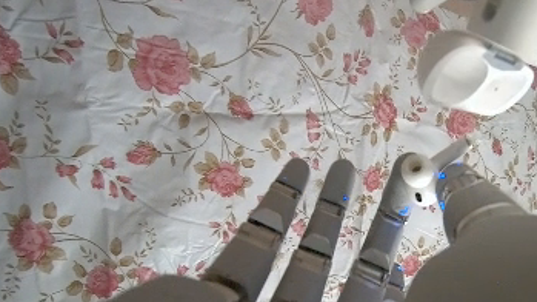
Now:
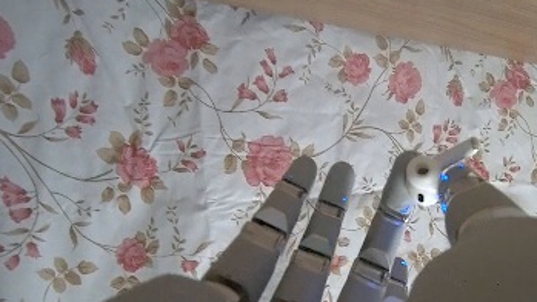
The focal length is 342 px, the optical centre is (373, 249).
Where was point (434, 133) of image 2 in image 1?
[345, 61]
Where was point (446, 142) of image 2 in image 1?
[356, 73]
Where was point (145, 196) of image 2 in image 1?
[6, 84]
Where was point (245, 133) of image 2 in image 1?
[133, 28]
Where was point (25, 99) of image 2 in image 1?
out of view
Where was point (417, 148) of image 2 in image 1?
[327, 75]
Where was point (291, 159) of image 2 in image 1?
[189, 66]
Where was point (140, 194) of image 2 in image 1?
out of view
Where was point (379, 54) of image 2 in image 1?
out of view
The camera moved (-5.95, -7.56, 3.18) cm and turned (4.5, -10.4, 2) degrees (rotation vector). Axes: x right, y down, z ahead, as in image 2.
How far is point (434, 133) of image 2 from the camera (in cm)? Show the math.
In image 1: (345, 61)
Lens distortion: small, but non-square pixels can throw off triangulation
Depth by eye ≈ 63.8 cm
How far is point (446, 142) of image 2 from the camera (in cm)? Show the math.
In image 1: (356, 73)
Lens distortion: small, but non-square pixels can throw off triangulation
Depth by eye ≈ 64.6 cm
